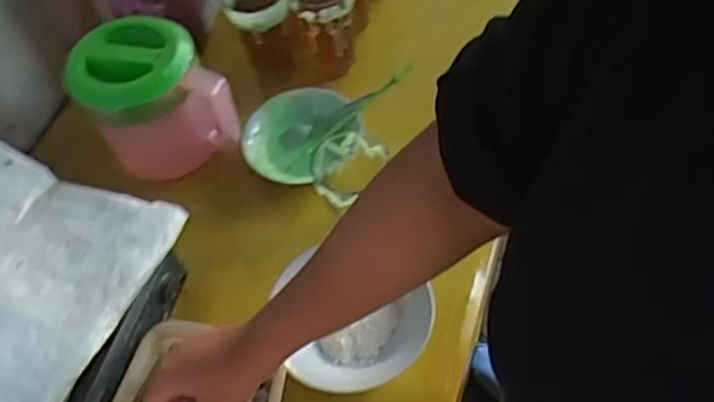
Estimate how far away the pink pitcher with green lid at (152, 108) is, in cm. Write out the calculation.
Opposite edges: (100, 25), (203, 165)
Actual span: about 20.8 cm
Span in pixels = sqrt((203 - 100)^2 + (165 - 25)^2) = 174 px
Focal length: about 670 px
Distance from the camera = focal length * actual span / span in pixels = 670 * 20.8 / 174 = 80.1 cm
